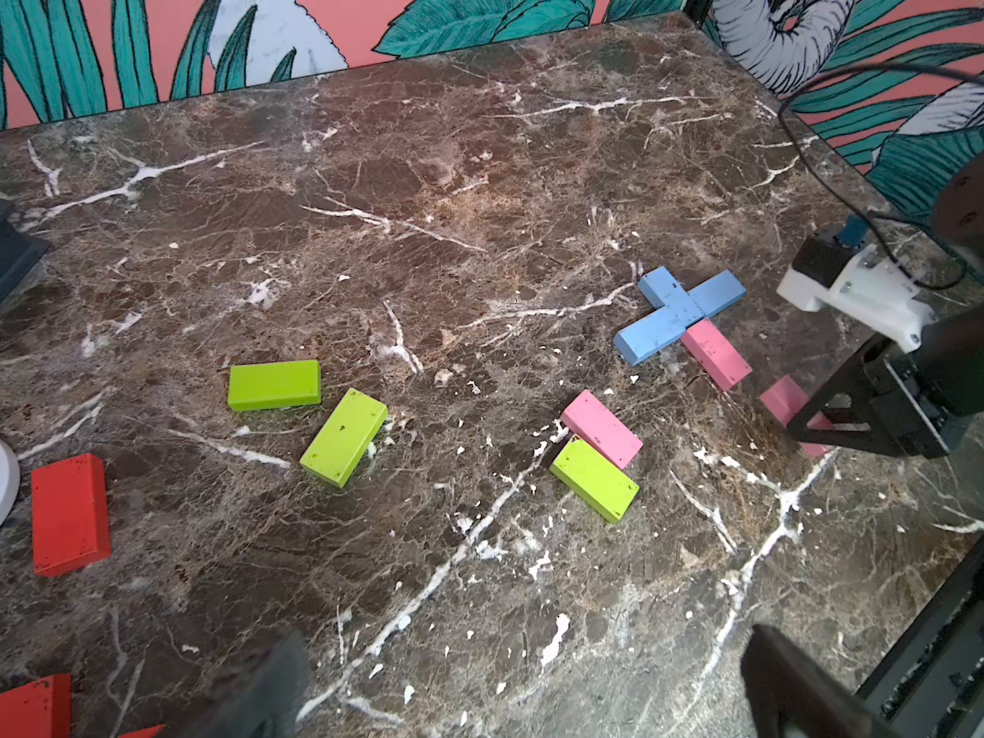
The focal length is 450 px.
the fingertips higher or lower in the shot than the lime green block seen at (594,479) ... lower
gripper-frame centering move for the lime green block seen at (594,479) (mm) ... 53 right; 114 down
